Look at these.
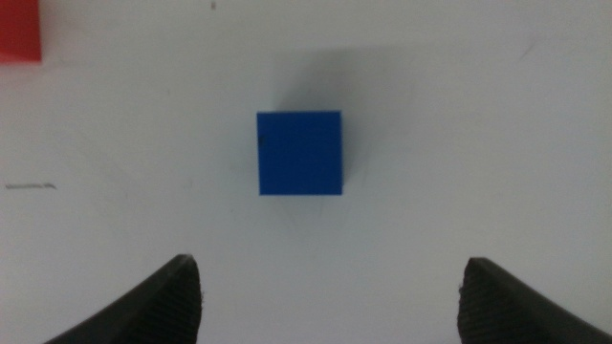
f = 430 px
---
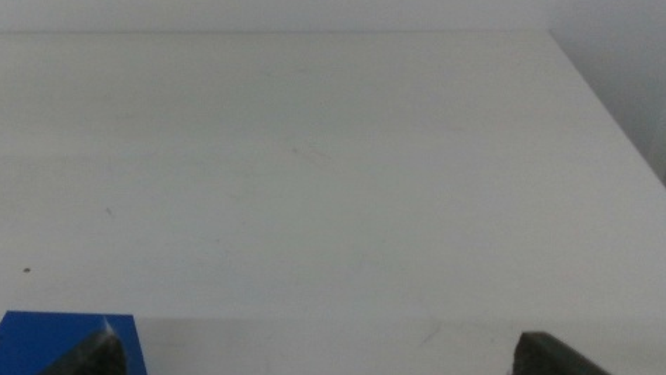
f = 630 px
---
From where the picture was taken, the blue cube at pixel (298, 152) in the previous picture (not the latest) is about 0.263 meters away.
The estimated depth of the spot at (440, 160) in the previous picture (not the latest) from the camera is 0.300 meters.
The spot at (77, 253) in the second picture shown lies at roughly 0.350 meters from the camera.
